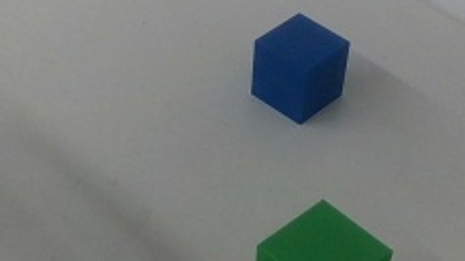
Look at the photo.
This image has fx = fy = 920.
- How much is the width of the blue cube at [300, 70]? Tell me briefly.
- Just about 0.078 meters.
